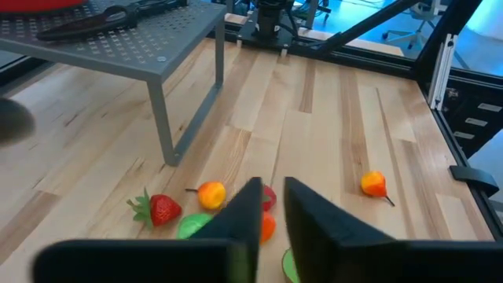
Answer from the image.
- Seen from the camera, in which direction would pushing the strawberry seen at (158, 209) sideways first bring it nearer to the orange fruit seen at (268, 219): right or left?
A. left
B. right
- B. right
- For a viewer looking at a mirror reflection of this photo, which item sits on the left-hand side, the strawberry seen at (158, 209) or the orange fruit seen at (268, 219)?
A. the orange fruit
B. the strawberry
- A. the orange fruit
